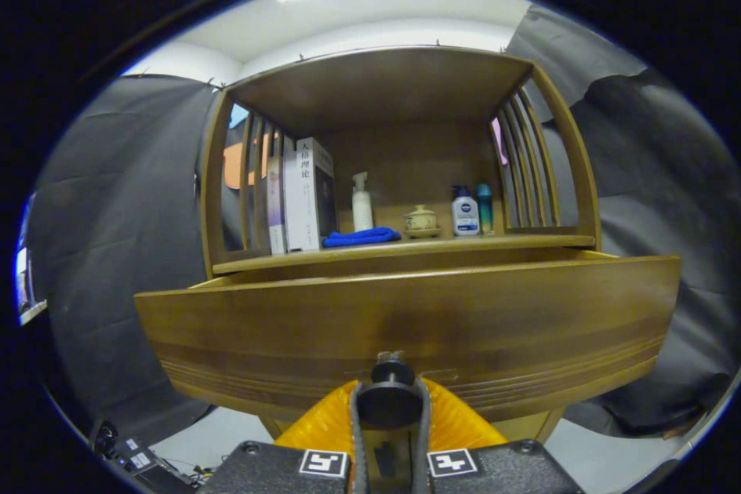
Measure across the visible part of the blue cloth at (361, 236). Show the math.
Physical size ≈ 14.2 cm
Edges: (323, 241), (398, 232)
Size in the image = sqrt((398 - 323)^2 + (241 - 232)^2) = 76 px
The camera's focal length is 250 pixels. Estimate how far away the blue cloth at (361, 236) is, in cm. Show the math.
Depth = focal length * physical size / size in the image = 250 * 14.2 / 76 = 46.7 cm
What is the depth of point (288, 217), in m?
0.44
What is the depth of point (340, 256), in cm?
26.1
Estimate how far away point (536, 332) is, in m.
0.14
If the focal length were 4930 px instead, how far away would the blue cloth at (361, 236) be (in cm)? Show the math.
Depth = focal length * physical size / size in the image = 4930 * 14.2 / 76 = 921.1 cm
